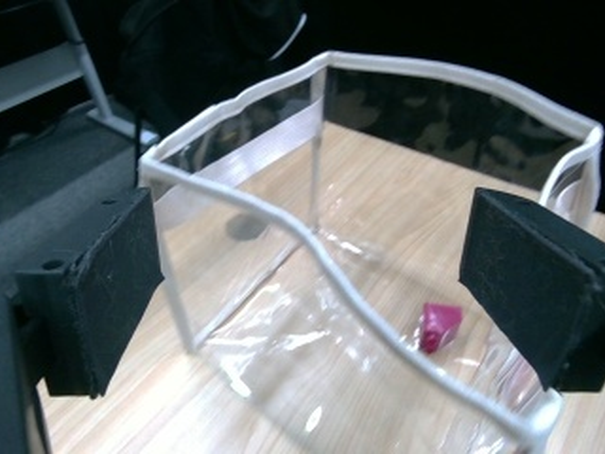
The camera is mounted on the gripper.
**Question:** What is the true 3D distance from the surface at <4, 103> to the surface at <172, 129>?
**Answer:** Around 111.6 centimeters, point to point.

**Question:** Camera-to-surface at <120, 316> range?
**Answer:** The surface at <120, 316> sits about 8.0 centimeters away.

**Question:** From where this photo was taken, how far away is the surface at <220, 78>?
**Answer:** That's 110.1 centimeters.

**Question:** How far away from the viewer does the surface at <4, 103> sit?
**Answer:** About 166.2 centimeters from the camera.

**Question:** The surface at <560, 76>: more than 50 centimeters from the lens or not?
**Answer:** Yes.

